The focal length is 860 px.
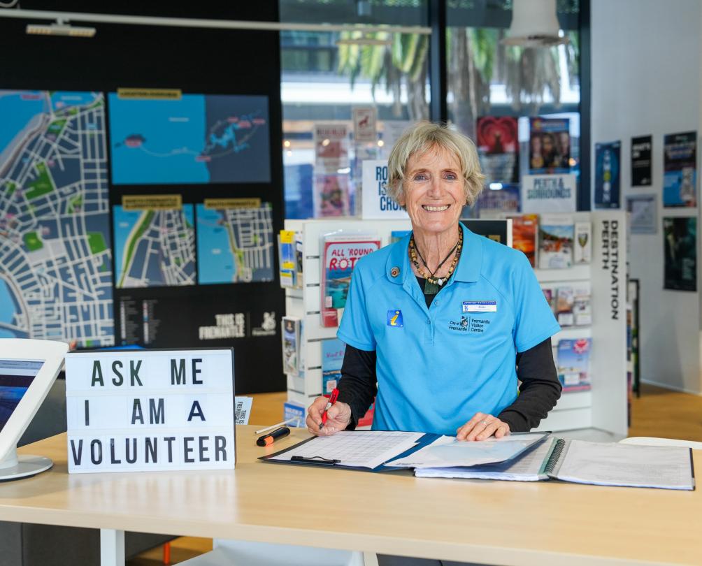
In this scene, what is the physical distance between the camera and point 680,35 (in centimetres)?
721

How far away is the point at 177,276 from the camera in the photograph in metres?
7.25

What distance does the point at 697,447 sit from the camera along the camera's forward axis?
2229 millimetres

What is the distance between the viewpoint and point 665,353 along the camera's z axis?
7.49 metres

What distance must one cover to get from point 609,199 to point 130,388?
23.0 feet

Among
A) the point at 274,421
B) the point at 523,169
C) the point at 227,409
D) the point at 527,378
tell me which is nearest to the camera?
the point at 227,409

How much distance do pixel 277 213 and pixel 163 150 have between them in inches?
43.8

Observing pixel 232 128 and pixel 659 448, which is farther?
pixel 232 128

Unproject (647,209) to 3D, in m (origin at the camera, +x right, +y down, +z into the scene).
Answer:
(2.64, -0.66, 7.64)

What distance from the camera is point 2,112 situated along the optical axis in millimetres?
6793

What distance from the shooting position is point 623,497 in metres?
1.68

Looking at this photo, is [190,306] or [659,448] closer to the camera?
[659,448]

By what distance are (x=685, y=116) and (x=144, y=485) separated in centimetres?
652

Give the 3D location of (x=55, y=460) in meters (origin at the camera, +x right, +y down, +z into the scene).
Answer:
(-0.72, 0.43, 2.09)

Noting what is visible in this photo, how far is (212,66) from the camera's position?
287 inches

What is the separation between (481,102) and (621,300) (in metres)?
3.08

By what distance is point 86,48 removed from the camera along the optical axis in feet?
22.9

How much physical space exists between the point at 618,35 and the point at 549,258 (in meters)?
3.28

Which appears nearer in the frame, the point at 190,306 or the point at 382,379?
the point at 382,379

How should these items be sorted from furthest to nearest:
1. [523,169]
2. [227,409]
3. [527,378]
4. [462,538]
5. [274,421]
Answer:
[523,169] > [274,421] > [527,378] > [227,409] > [462,538]

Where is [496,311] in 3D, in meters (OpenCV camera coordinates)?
(0.39, 0.08, 2.28)

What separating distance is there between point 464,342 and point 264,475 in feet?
2.20

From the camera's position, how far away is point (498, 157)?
8.11 m
